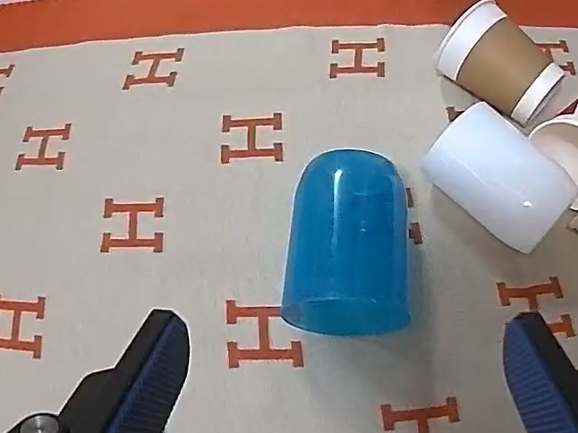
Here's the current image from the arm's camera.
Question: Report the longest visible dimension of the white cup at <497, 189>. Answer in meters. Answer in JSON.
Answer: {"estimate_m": 0.094}

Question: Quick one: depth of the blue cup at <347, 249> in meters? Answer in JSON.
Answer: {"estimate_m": 0.310}

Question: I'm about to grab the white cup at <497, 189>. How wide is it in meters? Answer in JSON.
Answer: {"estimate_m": 0.064}

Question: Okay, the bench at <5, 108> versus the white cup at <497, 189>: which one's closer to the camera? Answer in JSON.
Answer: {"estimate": "white cup"}

